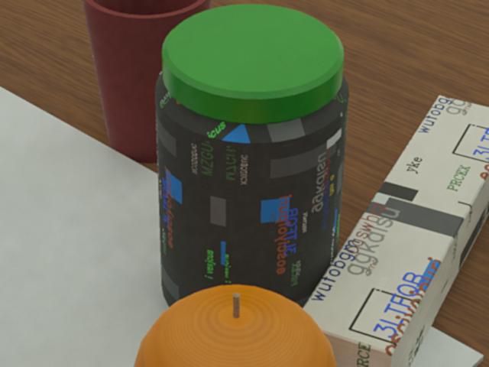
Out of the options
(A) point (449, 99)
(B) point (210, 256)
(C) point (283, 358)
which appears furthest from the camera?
(A) point (449, 99)

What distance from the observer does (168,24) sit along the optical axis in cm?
63.3

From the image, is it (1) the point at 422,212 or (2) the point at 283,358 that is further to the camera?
(1) the point at 422,212

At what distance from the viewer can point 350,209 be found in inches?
26.03

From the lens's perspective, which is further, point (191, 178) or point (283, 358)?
point (191, 178)

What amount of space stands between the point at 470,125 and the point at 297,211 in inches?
6.10

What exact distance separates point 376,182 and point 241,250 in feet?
0.518

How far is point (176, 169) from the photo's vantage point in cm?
53.4

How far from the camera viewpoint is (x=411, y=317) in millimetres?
542

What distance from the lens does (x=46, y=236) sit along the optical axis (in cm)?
63.6

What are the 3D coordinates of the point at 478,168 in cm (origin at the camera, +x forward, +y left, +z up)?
(62.5, -11.1, 0.7)

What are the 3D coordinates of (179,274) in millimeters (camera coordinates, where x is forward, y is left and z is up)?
(566, 28, -39)

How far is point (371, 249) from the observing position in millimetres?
575

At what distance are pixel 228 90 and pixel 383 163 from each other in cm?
20.8

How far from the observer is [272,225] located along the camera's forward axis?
0.534m

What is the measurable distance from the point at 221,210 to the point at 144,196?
0.138 m

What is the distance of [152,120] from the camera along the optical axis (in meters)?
0.671

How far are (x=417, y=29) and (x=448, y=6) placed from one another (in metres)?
0.037

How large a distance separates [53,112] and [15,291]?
15.2 centimetres

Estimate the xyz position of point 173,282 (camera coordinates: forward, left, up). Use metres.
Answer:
(0.574, 0.031, -0.043)

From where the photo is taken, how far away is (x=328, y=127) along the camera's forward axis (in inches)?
20.52

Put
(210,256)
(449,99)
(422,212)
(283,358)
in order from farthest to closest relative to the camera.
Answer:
(449,99)
(422,212)
(210,256)
(283,358)

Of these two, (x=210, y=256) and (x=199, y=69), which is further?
(x=210, y=256)
